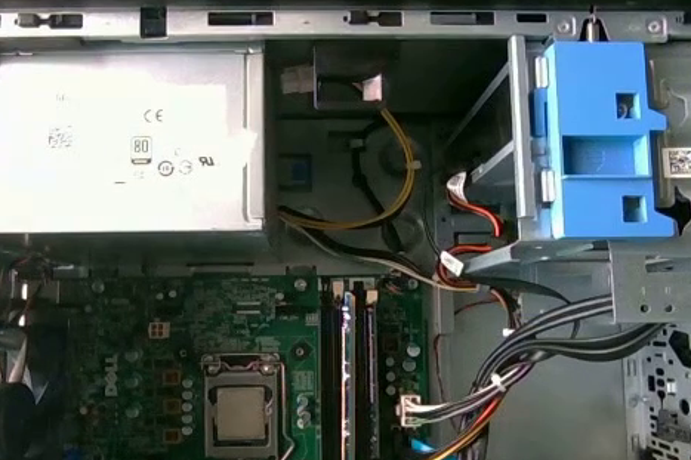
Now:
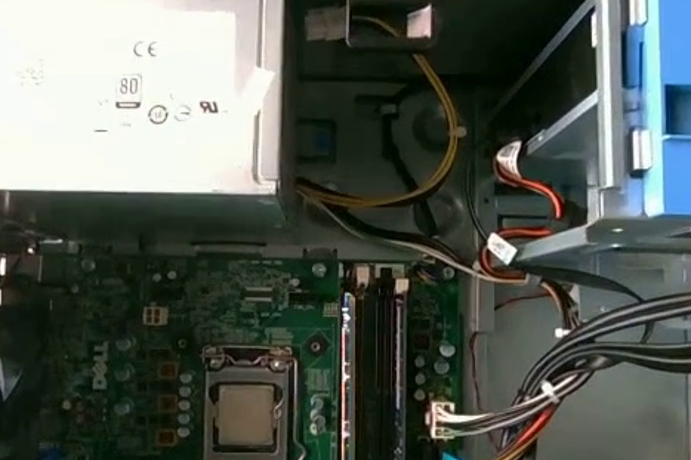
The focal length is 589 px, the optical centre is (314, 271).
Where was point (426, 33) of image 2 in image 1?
[378, 97]
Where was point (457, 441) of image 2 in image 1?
[425, 428]
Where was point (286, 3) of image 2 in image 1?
[265, 77]
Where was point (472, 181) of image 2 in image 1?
[430, 204]
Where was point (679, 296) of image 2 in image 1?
[598, 298]
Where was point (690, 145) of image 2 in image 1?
[583, 182]
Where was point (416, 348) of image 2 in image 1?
[386, 350]
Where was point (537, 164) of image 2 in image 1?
[482, 190]
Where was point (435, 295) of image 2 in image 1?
[402, 303]
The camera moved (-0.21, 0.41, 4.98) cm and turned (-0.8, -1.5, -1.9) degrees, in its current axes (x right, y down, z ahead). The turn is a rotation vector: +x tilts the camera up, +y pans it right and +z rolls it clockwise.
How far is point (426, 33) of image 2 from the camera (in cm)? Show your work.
In image 1: (378, 97)
Lens distortion: small
Corrected for the turn = (378, 97) rotated by (0.8, 1.5, 1.9) degrees = (400, 90)
Shift in y = 90 - 33 = 57 px
Pixels from centre = 90 - 271 = -181 px
Depth = (focal length * move down - pixels from centre * move ahead) / shift = (589 * 0.41 - (-181) * 4.98) / 57 = (241.49 - (-901.38)) / 57 = 1142.87 / 57 = 20.1 cm
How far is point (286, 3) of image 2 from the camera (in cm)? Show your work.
In image 1: (265, 77)
Lens distortion: small
Corrected for the turn = (265, 77) rotated by (0.8, 1.5, 1.9) degrees = (287, 67)
Shift in y = 67 - 3 = 64 px
Pixels from centre = 67 - 271 = -204 px
Depth = (focal length * move down - pixels from centre * move ahead) / shift = (589 * 0.41 - (-204) * 4.98) / 64 = (241.49 - (-1015.92)) / 64 = 1257.41 / 64 = 19.6 cm
